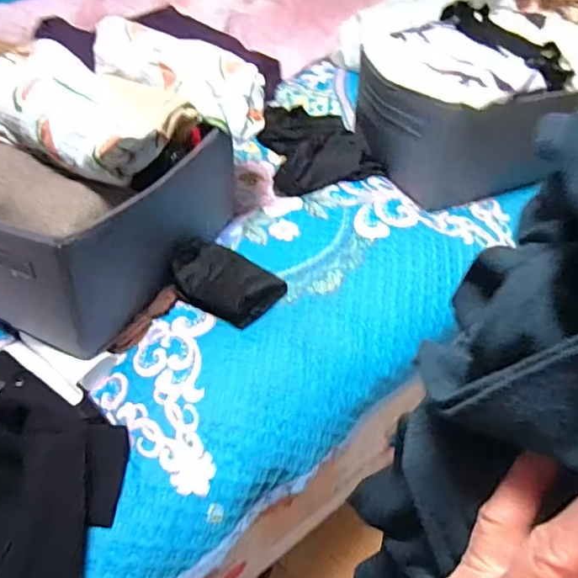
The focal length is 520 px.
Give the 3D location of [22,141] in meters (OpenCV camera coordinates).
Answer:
(-0.323, -0.178, 0.620)

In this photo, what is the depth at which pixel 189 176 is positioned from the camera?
26.69 inches

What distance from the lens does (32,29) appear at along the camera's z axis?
3.306 ft

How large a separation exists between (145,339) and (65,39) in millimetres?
682

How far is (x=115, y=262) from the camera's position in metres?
0.598

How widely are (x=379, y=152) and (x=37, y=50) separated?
1.826 ft

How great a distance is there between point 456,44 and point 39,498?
0.834 m

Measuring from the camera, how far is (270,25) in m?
1.187

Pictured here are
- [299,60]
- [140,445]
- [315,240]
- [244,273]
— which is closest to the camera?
[140,445]

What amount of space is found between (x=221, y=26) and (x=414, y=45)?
523mm

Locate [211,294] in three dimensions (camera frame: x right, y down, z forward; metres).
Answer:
(-0.104, 0.007, 0.687)

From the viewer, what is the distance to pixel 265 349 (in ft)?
2.151

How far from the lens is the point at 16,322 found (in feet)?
2.085

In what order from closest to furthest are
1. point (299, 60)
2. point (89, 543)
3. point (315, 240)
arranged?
point (89, 543) → point (315, 240) → point (299, 60)

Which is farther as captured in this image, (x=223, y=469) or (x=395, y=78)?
(x=395, y=78)

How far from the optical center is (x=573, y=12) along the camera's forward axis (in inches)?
44.66

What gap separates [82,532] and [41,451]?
8.8 cm

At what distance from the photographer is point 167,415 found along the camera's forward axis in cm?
59.3

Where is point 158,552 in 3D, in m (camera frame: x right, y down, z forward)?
(-0.132, 0.265, 0.525)

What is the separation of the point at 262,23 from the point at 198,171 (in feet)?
2.224

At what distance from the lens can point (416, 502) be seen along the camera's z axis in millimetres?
211

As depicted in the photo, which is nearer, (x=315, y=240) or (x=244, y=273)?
(x=244, y=273)

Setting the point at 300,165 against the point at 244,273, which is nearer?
the point at 244,273
